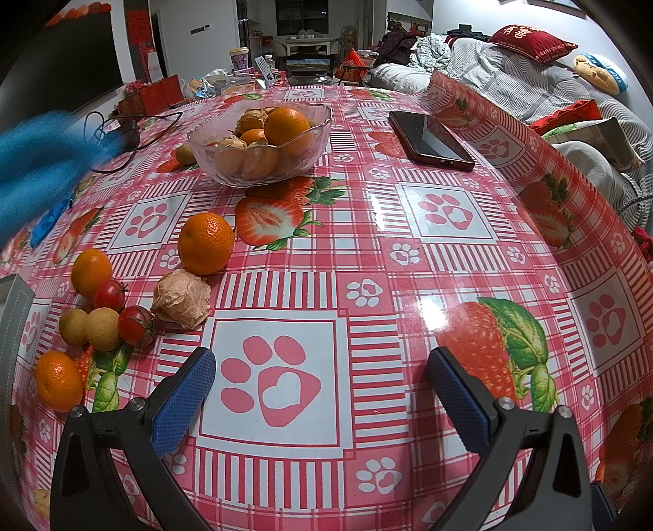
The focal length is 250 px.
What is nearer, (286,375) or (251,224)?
(286,375)

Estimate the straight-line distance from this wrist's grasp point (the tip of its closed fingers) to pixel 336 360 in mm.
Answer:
19

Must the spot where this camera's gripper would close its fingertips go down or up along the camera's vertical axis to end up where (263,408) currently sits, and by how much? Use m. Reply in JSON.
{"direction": "down", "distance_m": 0.023}

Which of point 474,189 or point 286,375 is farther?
point 474,189

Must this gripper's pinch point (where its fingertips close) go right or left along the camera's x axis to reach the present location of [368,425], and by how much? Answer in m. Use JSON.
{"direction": "right", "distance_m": 0.022}

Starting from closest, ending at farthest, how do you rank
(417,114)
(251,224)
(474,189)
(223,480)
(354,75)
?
1. (223,480)
2. (251,224)
3. (474,189)
4. (417,114)
5. (354,75)

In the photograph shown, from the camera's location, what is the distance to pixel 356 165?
21.2cm

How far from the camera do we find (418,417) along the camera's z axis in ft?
0.314

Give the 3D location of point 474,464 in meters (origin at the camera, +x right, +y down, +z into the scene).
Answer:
(0.073, 0.088, 0.077)

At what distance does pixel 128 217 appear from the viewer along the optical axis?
18.4 cm

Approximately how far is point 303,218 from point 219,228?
0.062m

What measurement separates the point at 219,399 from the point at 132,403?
46 mm

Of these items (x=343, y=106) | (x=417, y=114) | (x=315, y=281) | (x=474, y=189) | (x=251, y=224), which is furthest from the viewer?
(x=343, y=106)

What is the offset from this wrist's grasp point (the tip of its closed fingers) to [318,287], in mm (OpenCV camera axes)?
(-1, -30, 6)

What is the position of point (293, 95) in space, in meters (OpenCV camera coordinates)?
(-0.050, -0.349, 0.383)

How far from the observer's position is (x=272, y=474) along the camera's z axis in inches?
3.21

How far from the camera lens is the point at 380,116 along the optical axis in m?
0.313

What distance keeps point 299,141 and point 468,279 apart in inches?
5.73

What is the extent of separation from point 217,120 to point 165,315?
0.196 meters

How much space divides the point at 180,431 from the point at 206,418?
2.8 centimetres

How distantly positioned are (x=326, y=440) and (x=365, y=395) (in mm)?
27

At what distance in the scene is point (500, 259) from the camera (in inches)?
5.83

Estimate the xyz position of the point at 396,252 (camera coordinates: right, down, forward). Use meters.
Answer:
(0.048, -0.017, 0.152)

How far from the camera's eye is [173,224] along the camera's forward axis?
0.173 m

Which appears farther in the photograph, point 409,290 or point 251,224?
point 251,224

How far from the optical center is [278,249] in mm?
153

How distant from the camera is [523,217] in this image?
0.579 feet
